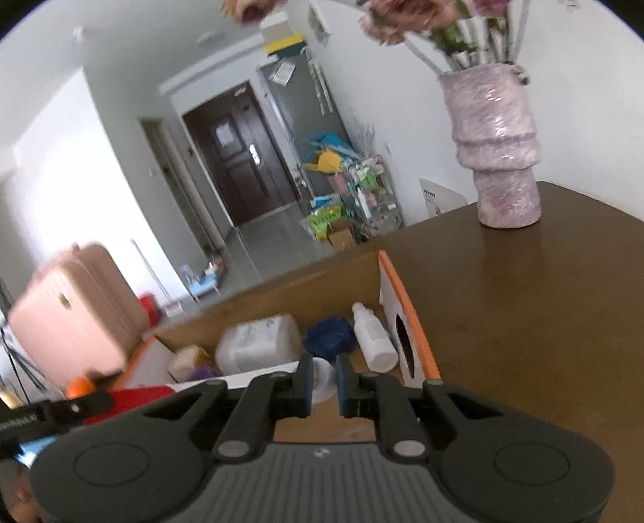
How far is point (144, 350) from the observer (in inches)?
13.60

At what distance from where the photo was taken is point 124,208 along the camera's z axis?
223.7cm

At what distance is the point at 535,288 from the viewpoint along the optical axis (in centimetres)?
26.9

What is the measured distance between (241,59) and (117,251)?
330.4 cm

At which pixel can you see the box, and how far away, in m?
(407, 306), 0.219 m

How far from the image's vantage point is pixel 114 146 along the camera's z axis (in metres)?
2.015

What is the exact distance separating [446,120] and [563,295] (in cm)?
84.2

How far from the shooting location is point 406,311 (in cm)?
21.8

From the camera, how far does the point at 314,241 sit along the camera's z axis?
9.510 feet

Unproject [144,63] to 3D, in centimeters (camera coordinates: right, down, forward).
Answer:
(-207.6, -263.9, 224.0)

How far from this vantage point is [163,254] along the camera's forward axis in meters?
2.513

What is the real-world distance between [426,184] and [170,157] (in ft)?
11.673

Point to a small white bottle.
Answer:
(372, 336)

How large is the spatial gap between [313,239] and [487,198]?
2.610 m

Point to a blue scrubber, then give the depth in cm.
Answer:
[328,338], 30.8 cm

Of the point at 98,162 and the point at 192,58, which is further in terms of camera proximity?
the point at 192,58

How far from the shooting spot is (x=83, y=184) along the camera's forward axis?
2.038 m

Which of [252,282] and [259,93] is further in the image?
[259,93]

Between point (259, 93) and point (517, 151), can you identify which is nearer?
point (517, 151)

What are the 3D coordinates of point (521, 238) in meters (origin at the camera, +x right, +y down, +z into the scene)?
(0.278, -0.073, 0.351)
